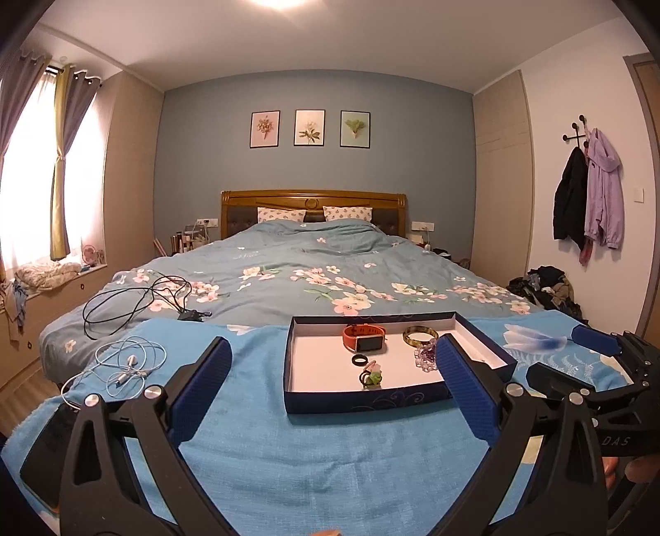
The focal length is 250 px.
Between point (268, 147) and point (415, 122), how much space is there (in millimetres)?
1513

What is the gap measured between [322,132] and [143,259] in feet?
7.562

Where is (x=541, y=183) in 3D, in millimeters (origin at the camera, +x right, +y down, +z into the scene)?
(1647, -653, 1419)

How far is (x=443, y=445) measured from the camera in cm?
18.1

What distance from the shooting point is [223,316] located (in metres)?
0.581

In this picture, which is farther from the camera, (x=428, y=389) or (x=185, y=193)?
(x=185, y=193)

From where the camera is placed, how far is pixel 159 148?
2162 millimetres

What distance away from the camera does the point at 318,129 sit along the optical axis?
222.7 cm

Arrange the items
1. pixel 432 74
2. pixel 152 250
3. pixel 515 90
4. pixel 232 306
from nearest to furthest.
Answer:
pixel 232 306
pixel 515 90
pixel 432 74
pixel 152 250

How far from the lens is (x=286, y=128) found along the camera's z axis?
221.2 centimetres

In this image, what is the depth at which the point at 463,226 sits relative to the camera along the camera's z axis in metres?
2.495

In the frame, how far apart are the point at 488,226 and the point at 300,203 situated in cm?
188.9

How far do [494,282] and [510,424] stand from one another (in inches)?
101.02

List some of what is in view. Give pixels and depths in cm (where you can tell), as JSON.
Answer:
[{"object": "green flower hair tie", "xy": [370, 378]}, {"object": "purple bead bracelet", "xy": [425, 356]}, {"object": "yellow-green bangle", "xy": [420, 335]}, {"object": "black ring", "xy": [358, 359]}, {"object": "orange watch", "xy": [365, 337], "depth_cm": 35.0}, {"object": "dark blue box lid", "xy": [363, 402], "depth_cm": 23.4}]

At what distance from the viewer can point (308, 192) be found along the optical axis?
2312 mm

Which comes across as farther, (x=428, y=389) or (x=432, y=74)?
(x=432, y=74)

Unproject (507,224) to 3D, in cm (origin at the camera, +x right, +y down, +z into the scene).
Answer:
(160.2, -38.6, 192.2)

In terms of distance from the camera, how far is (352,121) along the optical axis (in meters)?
2.220
